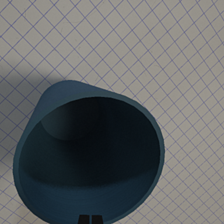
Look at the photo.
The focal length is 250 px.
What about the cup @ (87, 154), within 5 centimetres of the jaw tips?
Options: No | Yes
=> No
